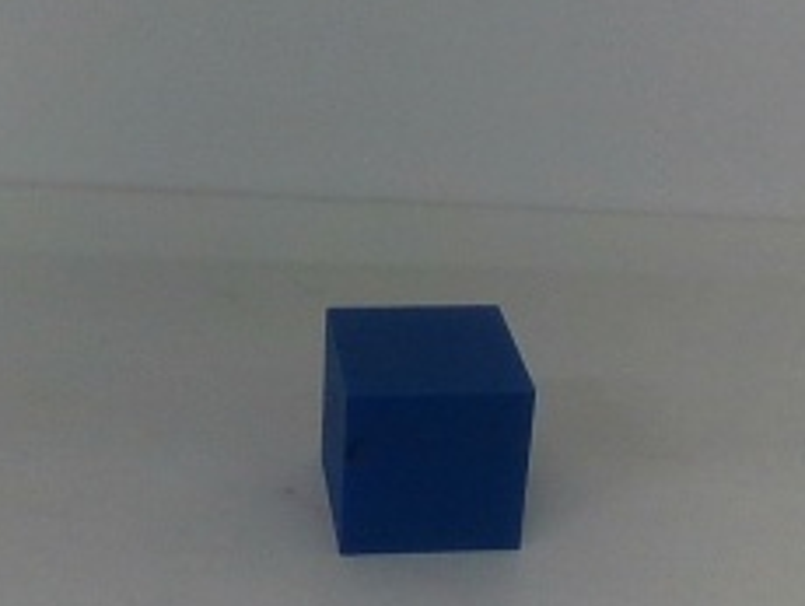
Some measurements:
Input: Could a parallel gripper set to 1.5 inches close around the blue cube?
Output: No.
